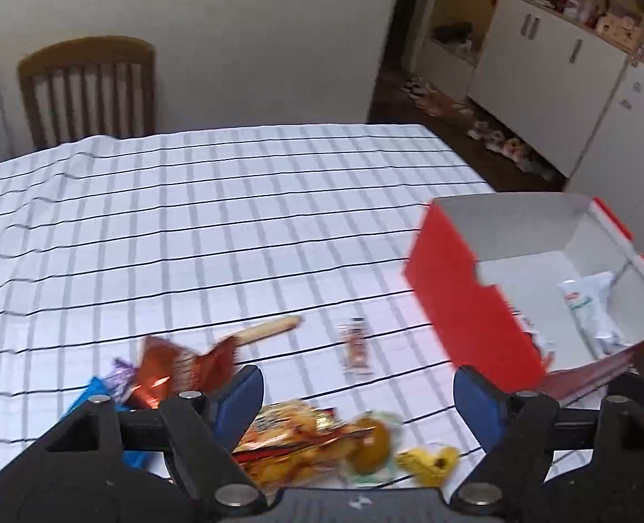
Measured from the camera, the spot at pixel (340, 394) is 341 millimeters away.
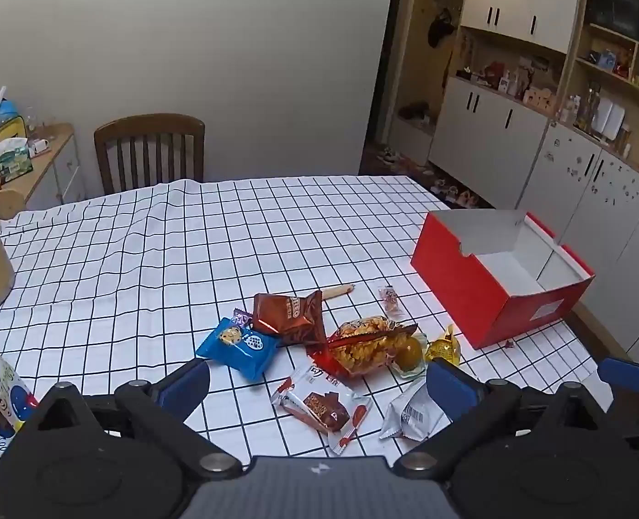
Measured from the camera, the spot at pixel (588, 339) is 1480 millimeters away.
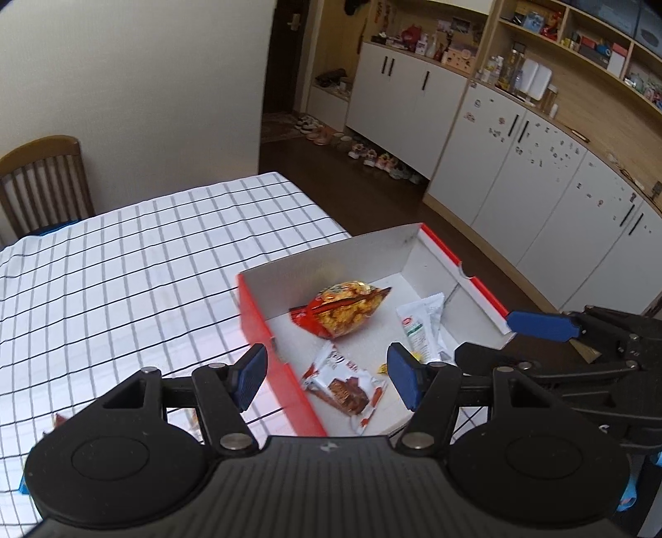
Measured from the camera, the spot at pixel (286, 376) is 252 millimeters away.
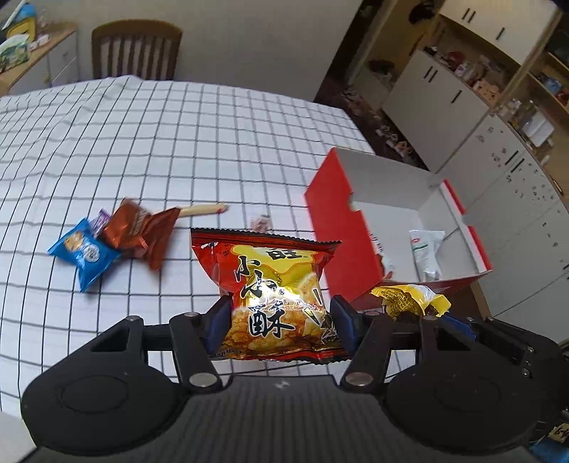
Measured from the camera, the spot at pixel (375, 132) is 2294 millimeters away.
